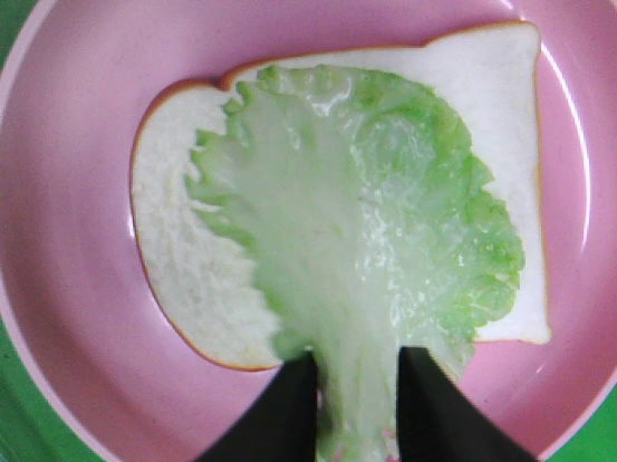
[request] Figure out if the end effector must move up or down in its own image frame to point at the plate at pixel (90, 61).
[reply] From the wrist cam's viewpoint, getting the tool on the plate means going up.
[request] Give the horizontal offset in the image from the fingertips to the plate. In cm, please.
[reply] The side offset from the fingertips to the plate works out to 7.5 centimeters left.
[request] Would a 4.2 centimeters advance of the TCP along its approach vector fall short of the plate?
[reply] yes
